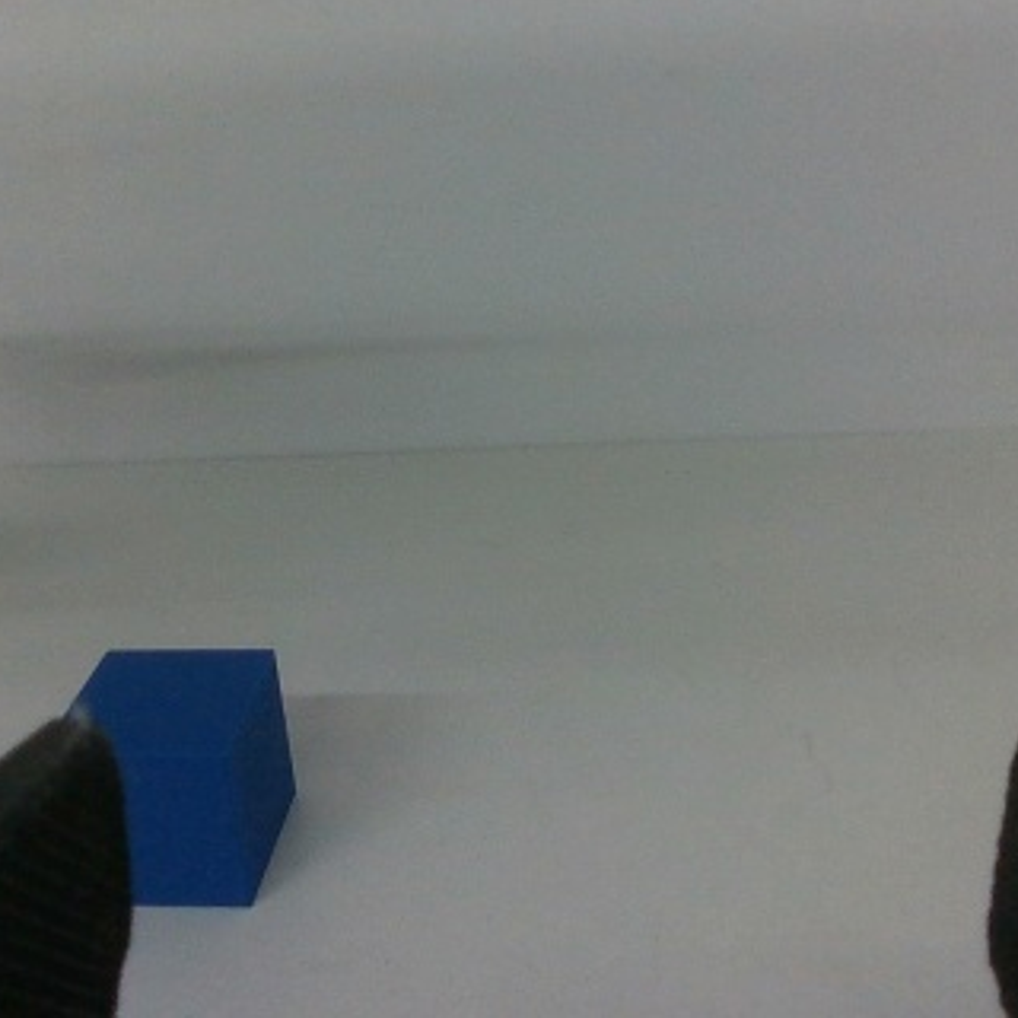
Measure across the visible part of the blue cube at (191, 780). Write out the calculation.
Actual size ≈ 7.1 cm
Opposite edges: (172, 649), (210, 904)
Size in pixels = √((210 - 172)² + (904 - 649)²) = 258 px
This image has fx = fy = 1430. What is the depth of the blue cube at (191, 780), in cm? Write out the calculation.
Distance from the camera = focal length · actual size / size in pixels = 1430 · 7.1 / 258 = 39.4 cm
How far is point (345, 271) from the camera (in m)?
0.63
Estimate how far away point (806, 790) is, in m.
0.42
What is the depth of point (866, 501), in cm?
58.7
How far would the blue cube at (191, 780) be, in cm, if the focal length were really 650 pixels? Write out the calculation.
Distance from the camera = focal length · actual size / size in pixels = 650 · 7.1 / 258 = 17.9 cm
